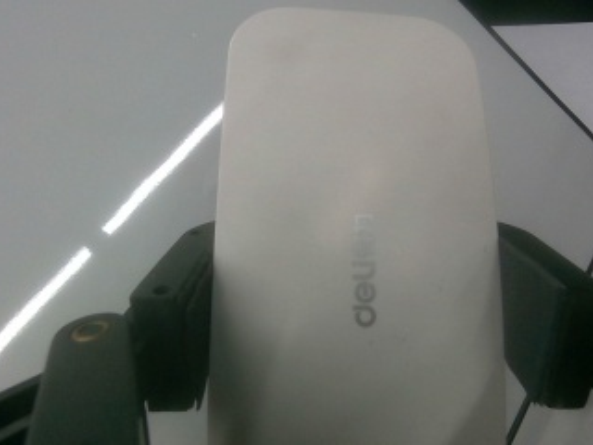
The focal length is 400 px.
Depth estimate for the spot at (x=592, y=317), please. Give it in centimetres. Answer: Somewhere near 6.5cm.
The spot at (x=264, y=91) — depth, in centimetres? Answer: Estimated at 9.3cm.
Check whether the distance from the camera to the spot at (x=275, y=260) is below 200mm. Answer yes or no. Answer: Yes
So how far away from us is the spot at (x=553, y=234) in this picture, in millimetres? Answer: Somewhere near 182mm.
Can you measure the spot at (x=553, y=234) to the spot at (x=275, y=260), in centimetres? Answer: Around 15.8cm.
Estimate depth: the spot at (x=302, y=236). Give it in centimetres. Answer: I'd say 8.5cm.
